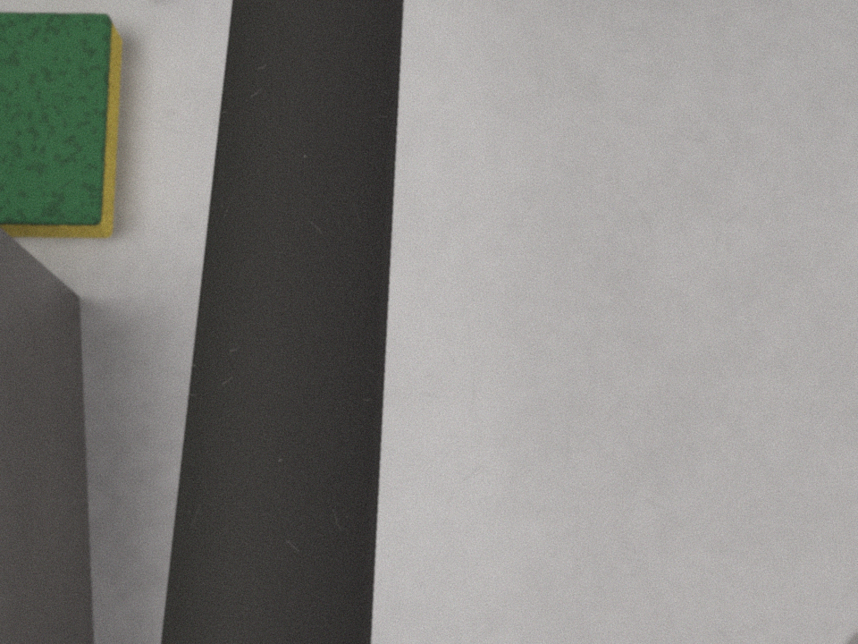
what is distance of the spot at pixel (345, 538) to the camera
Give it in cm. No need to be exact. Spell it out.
thirty centimetres

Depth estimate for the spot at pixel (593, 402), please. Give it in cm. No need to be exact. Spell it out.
seventy-two centimetres

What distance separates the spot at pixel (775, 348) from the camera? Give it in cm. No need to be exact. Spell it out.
seventy-two centimetres

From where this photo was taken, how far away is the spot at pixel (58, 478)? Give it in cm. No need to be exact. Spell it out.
sixty-five centimetres

